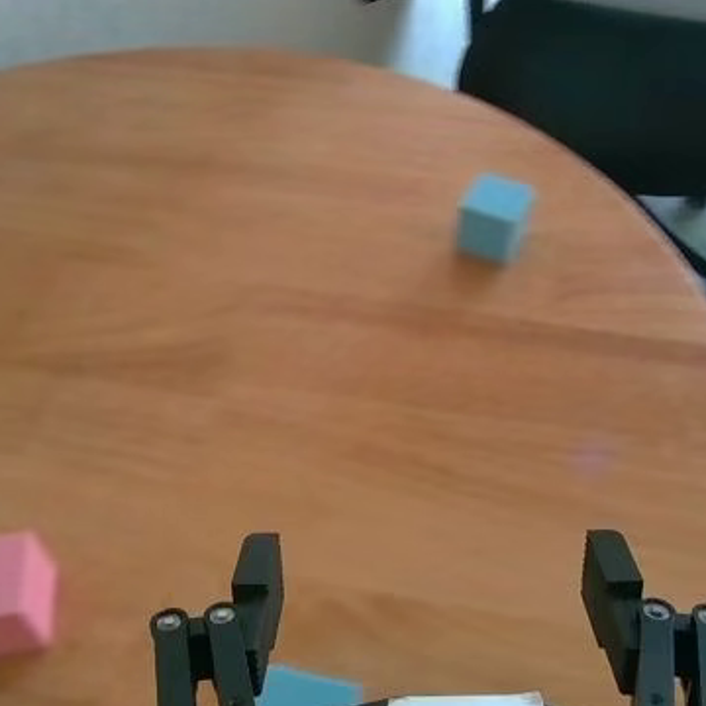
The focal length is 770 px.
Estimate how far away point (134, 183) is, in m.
0.448
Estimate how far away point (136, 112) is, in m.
0.497
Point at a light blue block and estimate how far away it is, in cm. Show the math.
Pixel: (497, 204)
Opposite edges: (480, 255), (505, 179)
Size in the image = √((505 − 480)² + (255 − 179)²) = 80 px
Actual size ≈ 4.1 cm
Depth = focal length × actual size / size in the image = 770 × 4.1 / 80 = 39.5 cm
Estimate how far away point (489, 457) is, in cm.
32.6
